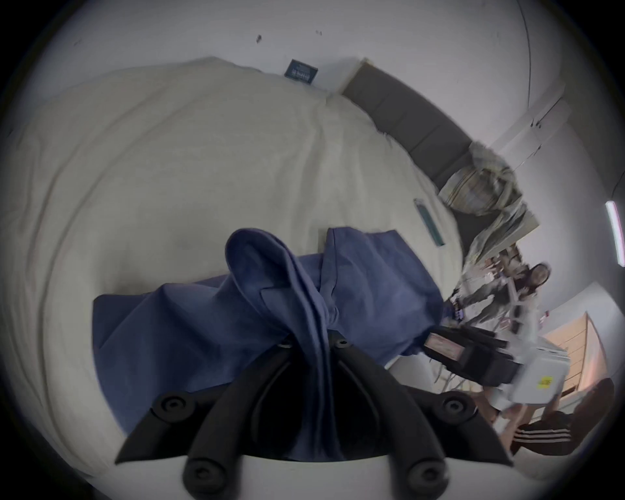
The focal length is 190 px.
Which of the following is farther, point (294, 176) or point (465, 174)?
point (465, 174)

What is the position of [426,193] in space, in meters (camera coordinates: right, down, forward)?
(0.411, -0.208, 0.569)

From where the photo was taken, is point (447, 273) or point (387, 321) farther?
point (447, 273)

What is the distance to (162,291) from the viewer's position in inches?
4.34

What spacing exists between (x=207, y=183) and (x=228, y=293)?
0.158m

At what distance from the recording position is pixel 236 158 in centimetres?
24.0

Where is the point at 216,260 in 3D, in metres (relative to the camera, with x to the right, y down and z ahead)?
(-0.096, 0.010, 0.170)

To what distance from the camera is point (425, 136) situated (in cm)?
56.8

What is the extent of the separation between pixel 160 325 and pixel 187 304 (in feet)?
0.093

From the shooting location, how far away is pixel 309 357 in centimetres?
8.3

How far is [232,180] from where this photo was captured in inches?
8.63

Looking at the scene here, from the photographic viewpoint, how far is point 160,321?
100mm

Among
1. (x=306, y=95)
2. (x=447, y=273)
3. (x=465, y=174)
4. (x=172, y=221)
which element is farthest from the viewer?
(x=306, y=95)

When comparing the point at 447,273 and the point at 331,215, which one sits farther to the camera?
the point at 447,273

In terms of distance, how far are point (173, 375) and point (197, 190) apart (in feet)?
0.642

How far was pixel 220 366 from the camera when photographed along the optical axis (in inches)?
4.09

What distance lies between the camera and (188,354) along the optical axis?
0.331ft

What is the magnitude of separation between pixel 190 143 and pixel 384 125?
32.84 inches

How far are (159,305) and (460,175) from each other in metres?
0.807

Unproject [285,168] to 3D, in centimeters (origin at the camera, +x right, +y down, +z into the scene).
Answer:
(-4.4, -13.2, 27.8)

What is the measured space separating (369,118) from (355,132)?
1.172 ft

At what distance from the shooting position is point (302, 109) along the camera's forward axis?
0.438 meters

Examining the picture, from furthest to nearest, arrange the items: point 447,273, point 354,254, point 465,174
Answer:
point 465,174 → point 447,273 → point 354,254
